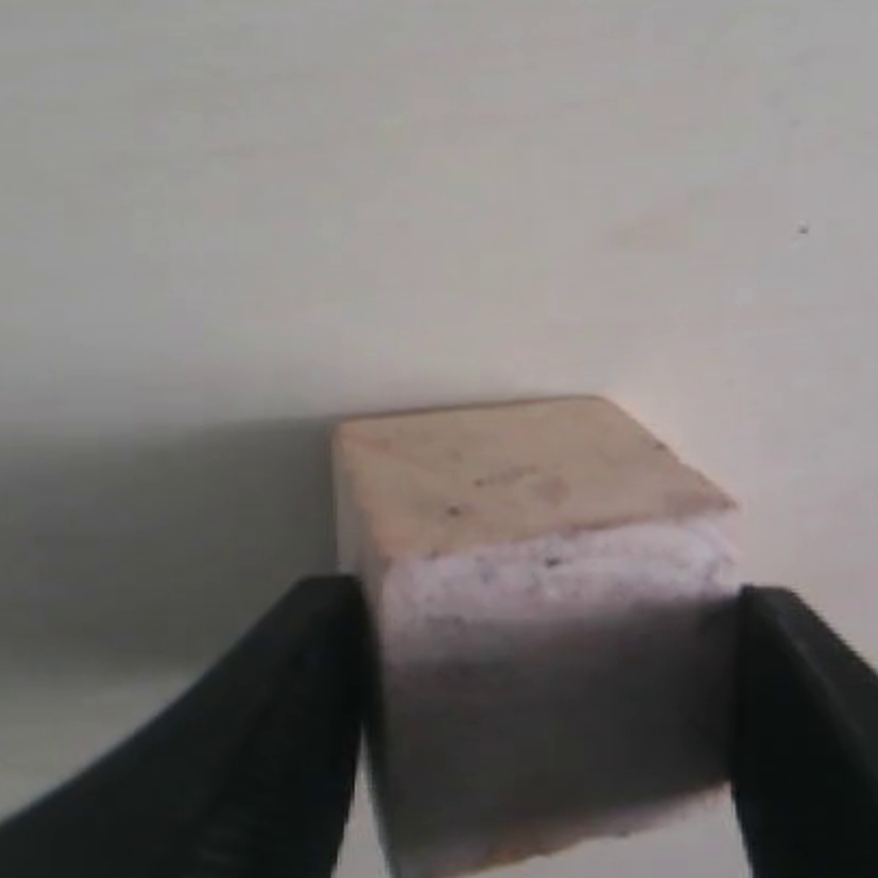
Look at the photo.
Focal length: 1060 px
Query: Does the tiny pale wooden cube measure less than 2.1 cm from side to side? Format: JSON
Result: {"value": false}
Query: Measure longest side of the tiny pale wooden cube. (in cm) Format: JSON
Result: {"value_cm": 5.4}
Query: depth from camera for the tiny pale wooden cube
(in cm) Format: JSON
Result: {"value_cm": 10.6}
